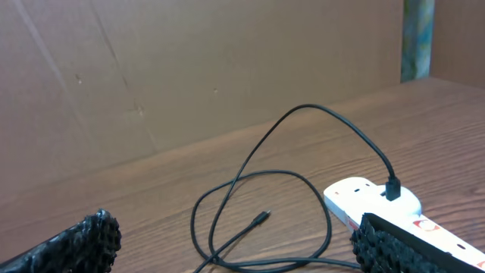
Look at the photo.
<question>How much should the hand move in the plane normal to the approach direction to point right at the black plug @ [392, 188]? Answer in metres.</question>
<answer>0.160 to the right and 0.086 down</answer>
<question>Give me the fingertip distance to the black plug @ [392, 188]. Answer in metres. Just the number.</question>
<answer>0.229</answer>
